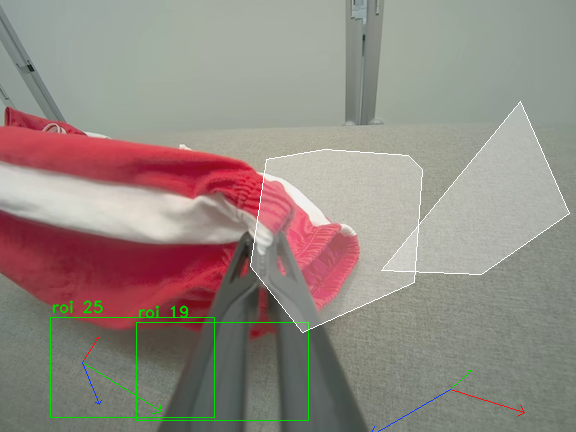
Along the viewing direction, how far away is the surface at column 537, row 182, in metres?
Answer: 0.298 meters
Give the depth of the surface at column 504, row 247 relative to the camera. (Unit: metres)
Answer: 0.243 meters
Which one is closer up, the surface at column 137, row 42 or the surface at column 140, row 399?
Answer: The surface at column 140, row 399
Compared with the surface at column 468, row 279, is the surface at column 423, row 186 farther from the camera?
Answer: Yes
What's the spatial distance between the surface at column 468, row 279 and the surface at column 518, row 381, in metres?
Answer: 0.069 meters
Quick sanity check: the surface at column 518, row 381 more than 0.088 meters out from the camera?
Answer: Yes
